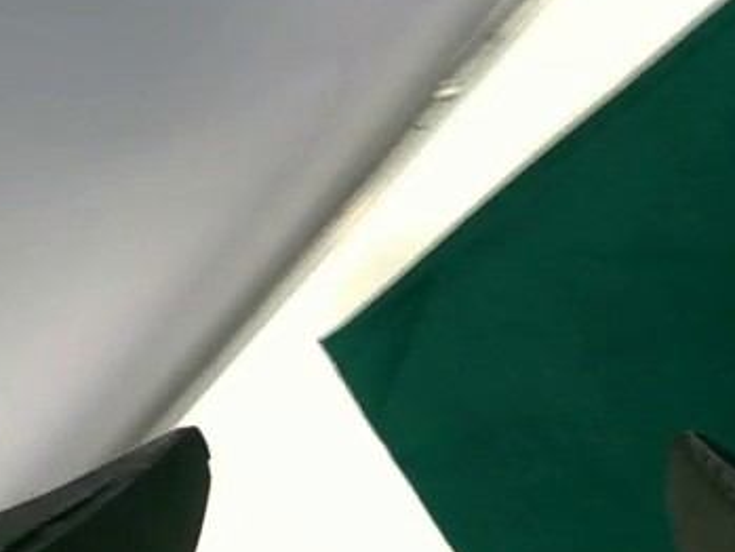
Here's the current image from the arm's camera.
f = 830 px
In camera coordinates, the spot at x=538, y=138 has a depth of 25 cm.
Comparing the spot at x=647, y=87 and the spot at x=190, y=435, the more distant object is the spot at x=647, y=87.
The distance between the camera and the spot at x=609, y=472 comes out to 24 cm.
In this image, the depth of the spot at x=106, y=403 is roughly 34 cm.
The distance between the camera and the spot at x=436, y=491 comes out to 27 cm.
